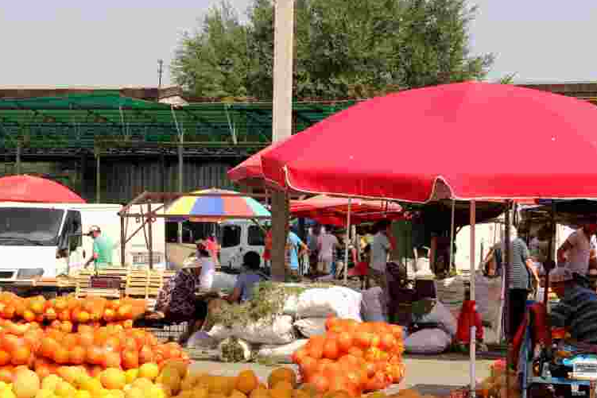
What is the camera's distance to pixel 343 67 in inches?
2269

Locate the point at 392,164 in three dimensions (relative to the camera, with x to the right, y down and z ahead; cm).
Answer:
(59, -22, 742)

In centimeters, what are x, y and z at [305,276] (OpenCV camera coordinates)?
(17, 179, 2742)

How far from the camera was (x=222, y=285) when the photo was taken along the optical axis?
21.0 meters

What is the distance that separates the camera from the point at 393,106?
8.15 metres

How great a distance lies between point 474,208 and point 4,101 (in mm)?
35246

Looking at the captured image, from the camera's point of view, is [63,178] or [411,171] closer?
[411,171]

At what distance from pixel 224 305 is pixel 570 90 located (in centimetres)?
3402

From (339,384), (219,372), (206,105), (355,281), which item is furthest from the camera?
(206,105)

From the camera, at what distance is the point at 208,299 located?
1656cm

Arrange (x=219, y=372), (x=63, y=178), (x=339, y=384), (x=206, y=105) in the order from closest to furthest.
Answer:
(x=339, y=384) < (x=219, y=372) < (x=206, y=105) < (x=63, y=178)

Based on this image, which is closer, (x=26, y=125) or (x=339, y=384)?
(x=339, y=384)

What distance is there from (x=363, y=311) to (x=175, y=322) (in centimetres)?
264

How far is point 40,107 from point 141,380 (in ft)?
109

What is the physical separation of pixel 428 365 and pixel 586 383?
5152 millimetres

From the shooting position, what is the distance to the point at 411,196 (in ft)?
23.8

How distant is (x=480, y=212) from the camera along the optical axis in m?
22.0

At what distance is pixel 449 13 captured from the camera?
59.0 meters

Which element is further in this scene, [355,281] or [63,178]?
[63,178]

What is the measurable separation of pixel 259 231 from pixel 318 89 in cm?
2560

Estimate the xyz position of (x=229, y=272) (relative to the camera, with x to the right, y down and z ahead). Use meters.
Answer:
(-1.59, 1.70, 27.11)

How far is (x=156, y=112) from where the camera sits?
40592 mm

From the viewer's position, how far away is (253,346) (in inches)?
562
